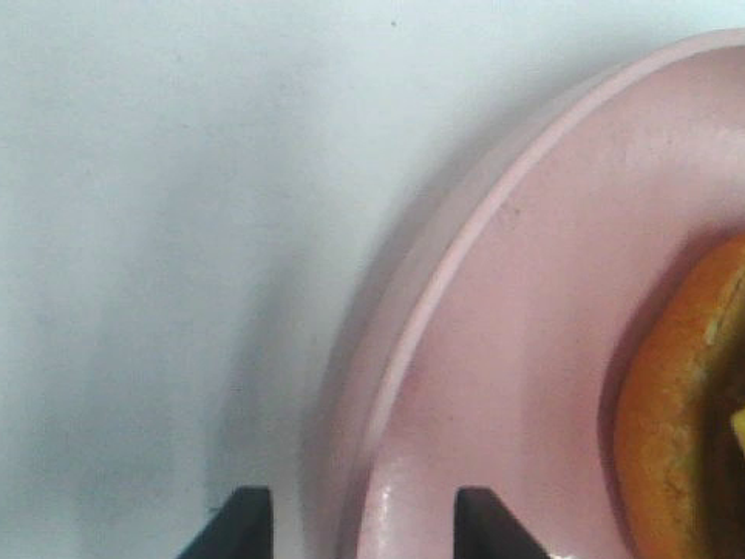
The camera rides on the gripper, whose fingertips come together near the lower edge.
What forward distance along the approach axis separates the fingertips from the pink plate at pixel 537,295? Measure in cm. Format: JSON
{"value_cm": 6.7}
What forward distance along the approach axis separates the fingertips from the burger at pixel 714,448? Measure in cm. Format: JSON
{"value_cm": 4.4}
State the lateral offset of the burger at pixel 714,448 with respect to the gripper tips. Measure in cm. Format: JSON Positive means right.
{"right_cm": 7.5}
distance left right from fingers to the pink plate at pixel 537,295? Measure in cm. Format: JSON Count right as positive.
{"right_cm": 4.0}
